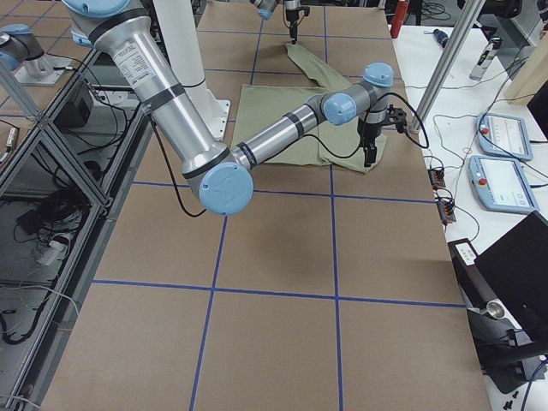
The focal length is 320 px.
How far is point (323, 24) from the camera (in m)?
2.036
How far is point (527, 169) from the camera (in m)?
1.458
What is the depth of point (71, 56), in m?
1.818
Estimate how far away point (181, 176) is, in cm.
129.5
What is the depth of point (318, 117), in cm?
89.4
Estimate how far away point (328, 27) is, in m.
2.005
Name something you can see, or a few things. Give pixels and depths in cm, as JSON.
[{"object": "aluminium frame post", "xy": [469, 14], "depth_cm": 101.4}, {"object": "red bottle", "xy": [399, 18], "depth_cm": 200.9}, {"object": "black monitor and stand", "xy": [503, 288], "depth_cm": 93.7}, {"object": "clear spray bottle", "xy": [483, 61], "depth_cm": 177.3}]
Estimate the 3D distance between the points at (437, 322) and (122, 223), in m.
1.115
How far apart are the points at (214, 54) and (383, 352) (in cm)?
169.6
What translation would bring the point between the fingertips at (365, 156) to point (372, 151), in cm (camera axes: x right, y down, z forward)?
-1.0, 0.1, -11.6
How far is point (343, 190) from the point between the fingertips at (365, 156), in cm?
22.5
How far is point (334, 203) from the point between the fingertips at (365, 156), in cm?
23.7
